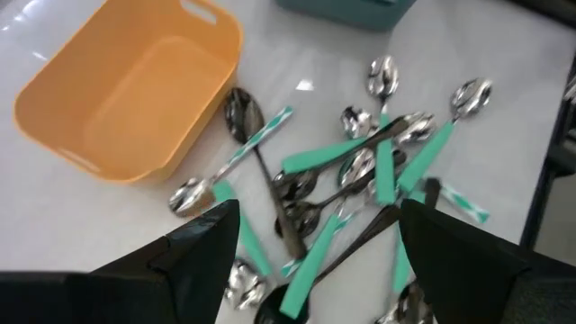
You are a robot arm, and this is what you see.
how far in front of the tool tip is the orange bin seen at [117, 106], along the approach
25.0 centimeters
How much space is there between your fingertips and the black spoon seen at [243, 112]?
24.6 centimeters
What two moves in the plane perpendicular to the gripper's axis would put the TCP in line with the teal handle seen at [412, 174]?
Right: 12.4 centimeters; down: 6.4 centimeters
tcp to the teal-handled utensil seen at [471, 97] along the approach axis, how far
27.5 centimeters
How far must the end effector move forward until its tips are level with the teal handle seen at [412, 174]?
20.2 centimeters
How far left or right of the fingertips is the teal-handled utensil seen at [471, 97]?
Right: 21.6 centimeters
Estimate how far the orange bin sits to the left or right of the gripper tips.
Left: 21.7 centimeters
